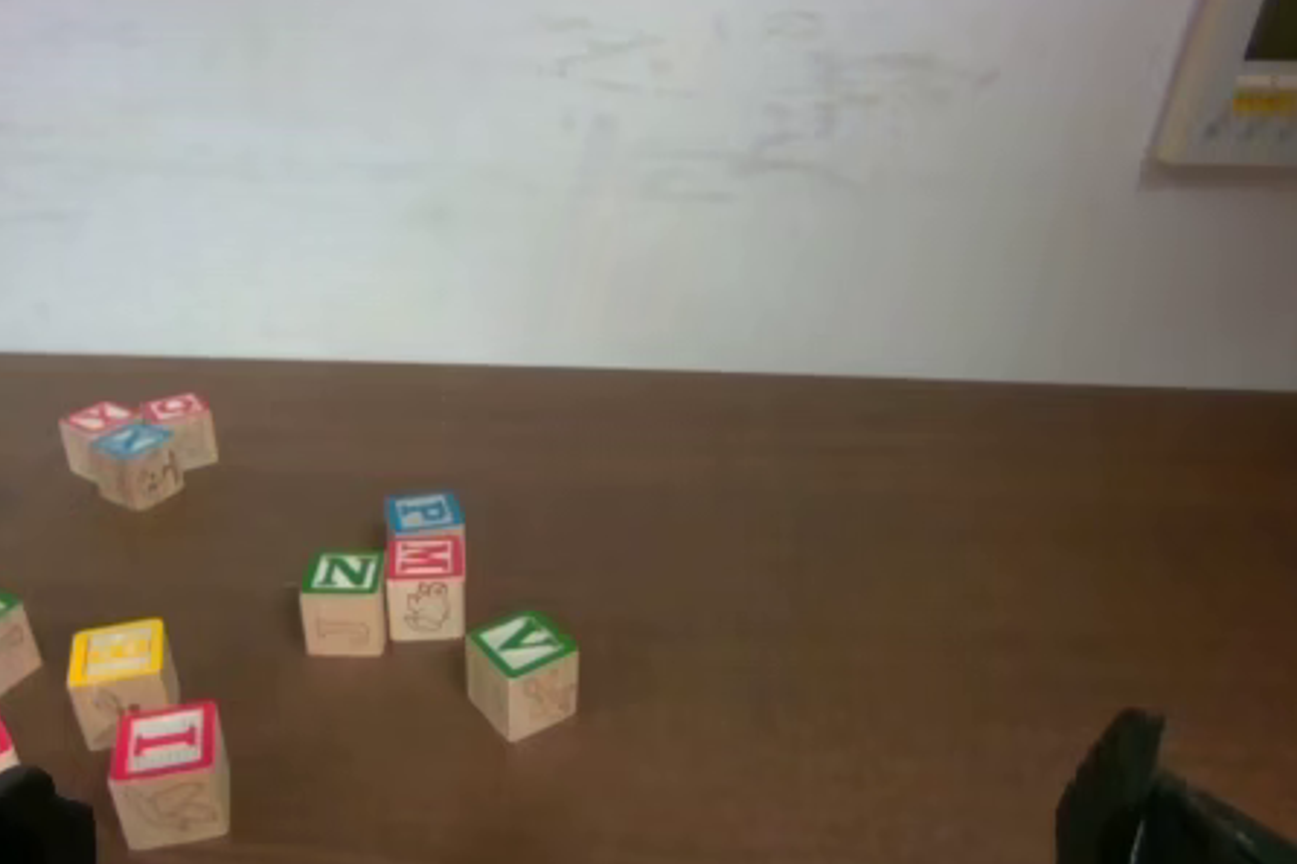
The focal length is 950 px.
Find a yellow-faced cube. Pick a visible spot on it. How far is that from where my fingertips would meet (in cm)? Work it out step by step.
Where the fingertips would meet: at (524, 827), depth ~ 9.5 cm
Yellow-faced cube: at (123, 682), depth ~ 31.7 cm
Ahead = object depth - fingertip depth = 31.7 - 9.5 = 22.2 cm
Right of the fingertips ~ -13.6 cm
Down from the fingertips ~ 3.3 cm
Distance = sqrt(ahead**2 + right**2 + down**2) = sqrt(22.2**2 + (-13.6)**2 + 3.3**2) = 26.2 cm
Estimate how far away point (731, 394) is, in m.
0.592
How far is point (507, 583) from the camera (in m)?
0.416
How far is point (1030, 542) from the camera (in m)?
0.450
